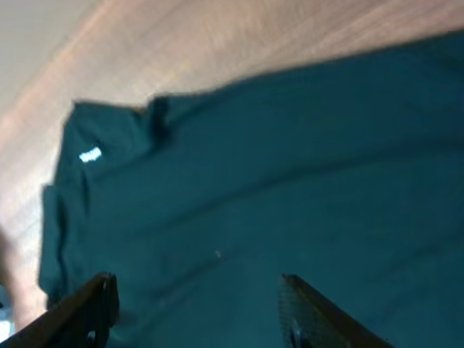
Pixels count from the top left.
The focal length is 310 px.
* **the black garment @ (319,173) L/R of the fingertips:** right
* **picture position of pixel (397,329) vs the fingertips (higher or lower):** lower
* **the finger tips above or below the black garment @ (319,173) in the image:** below
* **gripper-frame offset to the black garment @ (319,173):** 11.3 cm to the right / 5.1 cm down / 19.6 cm forward
